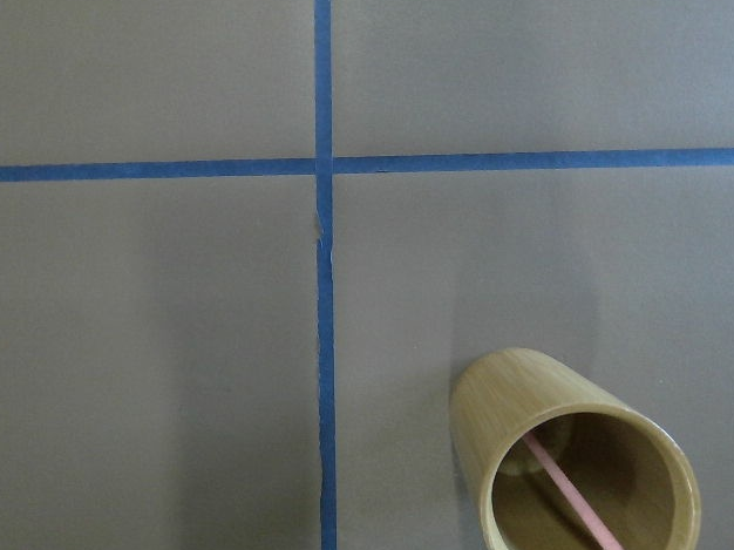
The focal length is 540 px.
The depth of point (538, 41) is 33 centimeters.
From the viewpoint of this photo, point (718, 464) is 33 centimeters away.
From where the picture was taken, point (24, 201) is about 34 centimeters away.
